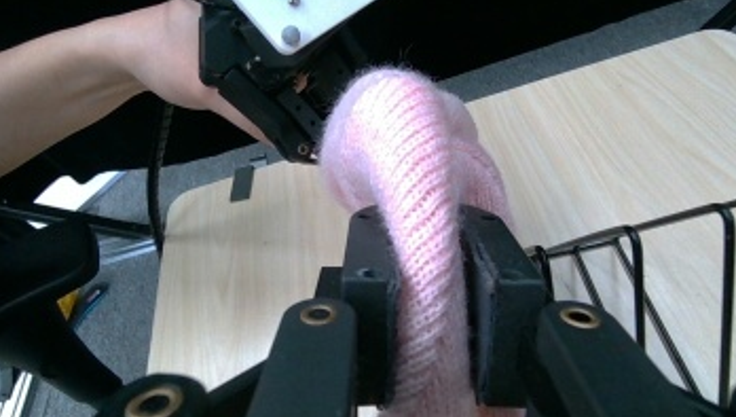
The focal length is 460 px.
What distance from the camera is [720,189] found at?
13.87 inches

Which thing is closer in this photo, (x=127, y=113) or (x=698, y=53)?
(x=698, y=53)

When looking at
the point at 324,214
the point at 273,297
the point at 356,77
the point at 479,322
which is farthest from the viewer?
the point at 324,214

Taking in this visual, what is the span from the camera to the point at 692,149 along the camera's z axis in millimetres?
378

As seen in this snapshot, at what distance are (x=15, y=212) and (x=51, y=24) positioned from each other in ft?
1.811

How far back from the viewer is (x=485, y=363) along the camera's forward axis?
0.079 m

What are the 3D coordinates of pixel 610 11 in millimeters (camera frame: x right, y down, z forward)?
(644, -523, 1201)

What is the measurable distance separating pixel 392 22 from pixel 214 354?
0.949 metres

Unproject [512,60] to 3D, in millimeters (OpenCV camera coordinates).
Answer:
(432, -440, 1356)

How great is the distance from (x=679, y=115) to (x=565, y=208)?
144 mm

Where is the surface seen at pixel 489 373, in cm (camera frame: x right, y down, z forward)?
(2.1, 2.8, 7.9)

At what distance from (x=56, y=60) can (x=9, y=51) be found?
0.037 m

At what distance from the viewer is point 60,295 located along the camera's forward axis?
1.403ft

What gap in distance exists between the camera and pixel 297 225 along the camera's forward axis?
0.435 meters

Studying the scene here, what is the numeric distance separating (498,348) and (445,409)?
15 mm

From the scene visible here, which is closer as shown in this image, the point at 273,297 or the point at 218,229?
the point at 273,297

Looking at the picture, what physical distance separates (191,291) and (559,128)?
37.2 centimetres

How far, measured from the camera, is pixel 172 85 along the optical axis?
0.244 metres

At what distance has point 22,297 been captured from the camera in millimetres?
410

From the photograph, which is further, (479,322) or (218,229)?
(218,229)

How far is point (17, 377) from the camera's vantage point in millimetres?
1233

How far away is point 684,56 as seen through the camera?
0.441 meters

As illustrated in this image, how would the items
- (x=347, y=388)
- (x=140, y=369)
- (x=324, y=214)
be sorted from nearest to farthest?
(x=347, y=388)
(x=324, y=214)
(x=140, y=369)
